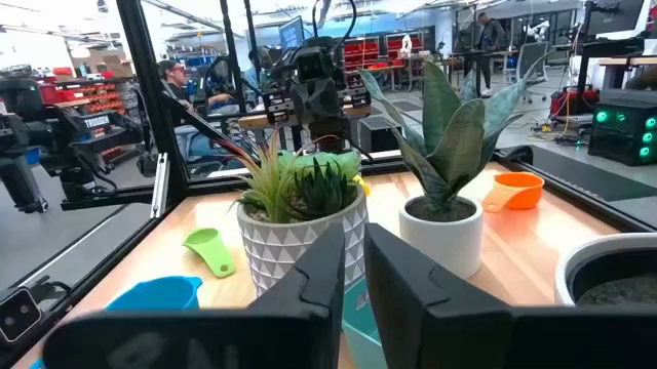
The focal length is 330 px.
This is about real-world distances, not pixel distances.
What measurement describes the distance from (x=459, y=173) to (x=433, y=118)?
67mm

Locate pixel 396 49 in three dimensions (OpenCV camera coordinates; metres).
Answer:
(1.006, -1.966, 4.861)

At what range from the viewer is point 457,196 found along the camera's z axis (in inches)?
15.63

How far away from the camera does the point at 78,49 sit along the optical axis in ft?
13.19

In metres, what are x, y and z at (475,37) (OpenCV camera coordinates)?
(2.134, -2.121, 4.783)

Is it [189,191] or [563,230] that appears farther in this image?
[189,191]

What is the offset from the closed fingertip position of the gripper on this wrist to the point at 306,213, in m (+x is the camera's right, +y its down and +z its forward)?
(-0.029, 0.007, 0.183)

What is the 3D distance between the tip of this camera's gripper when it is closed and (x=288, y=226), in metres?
0.18

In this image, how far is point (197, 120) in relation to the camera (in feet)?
2.43

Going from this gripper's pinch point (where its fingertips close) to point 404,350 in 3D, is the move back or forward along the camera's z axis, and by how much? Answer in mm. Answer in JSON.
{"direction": "back", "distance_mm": 36}

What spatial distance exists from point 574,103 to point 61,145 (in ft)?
15.99

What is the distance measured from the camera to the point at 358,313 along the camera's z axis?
0.933 ft

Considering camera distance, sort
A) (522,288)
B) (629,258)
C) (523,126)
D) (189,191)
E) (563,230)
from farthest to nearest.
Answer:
(523,126) → (189,191) → (563,230) → (522,288) → (629,258)

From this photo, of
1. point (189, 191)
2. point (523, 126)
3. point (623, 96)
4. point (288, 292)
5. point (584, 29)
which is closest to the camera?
point (288, 292)

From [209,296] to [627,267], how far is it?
1.374 feet

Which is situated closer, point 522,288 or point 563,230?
point 522,288

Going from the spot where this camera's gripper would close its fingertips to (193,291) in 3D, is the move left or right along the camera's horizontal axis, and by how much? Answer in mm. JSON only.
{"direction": "left", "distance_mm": 142}

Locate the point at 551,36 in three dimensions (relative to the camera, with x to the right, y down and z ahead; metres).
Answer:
(3.146, -2.080, 4.641)

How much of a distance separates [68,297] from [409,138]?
1.556ft

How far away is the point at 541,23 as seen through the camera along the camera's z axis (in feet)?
15.29

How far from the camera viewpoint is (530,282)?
14.17 inches

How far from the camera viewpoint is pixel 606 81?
3581 mm

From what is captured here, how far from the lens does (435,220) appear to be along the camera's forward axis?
15.04 inches

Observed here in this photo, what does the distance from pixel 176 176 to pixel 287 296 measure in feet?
2.52

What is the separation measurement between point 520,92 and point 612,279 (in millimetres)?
186

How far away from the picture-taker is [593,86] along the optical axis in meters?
3.76

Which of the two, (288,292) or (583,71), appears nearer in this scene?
(288,292)
